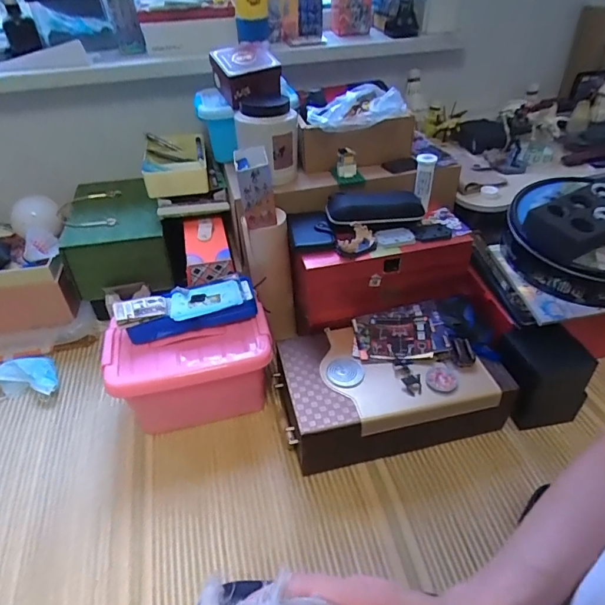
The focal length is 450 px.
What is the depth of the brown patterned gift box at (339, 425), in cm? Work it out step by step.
Edges: (285, 430), (512, 378)
Real span: about 39.4 cm
Span in the image = sqrt((512 - 285)^2 + (430 - 378)^2) = 233 px
Depth = focal length * real span / span in the image = 450 * 39.4 / 233 = 76.1 cm
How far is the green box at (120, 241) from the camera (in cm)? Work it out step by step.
Edges: (83, 184), (100, 299)
Real span: about 24.8 cm
Span in the image = sqrt((100 - 83)^2 + (299 - 184)^2) = 116 px
Depth = focal length * real span / span in the image = 450 * 24.8 / 116 = 96.2 cm
